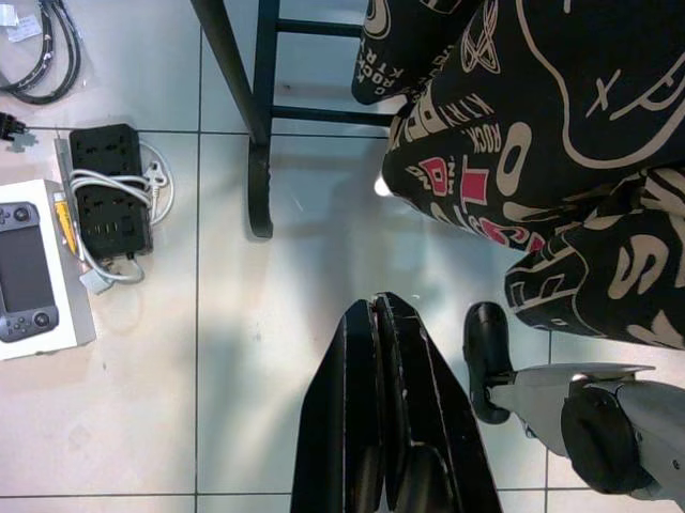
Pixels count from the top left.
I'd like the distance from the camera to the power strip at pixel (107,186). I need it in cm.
62.0 cm
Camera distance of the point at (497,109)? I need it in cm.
25.7 cm
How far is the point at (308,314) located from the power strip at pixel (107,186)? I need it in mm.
349 mm
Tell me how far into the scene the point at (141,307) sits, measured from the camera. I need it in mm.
680 mm
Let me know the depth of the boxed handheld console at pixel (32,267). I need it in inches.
24.3 in
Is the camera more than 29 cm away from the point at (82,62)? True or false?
True
